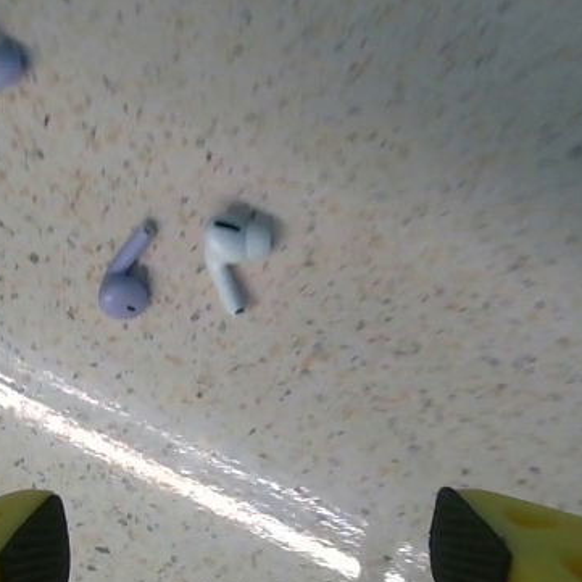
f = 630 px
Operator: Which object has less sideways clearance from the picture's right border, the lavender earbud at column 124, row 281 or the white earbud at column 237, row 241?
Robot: the white earbud
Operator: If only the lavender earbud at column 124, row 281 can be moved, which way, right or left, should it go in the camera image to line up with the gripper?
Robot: right
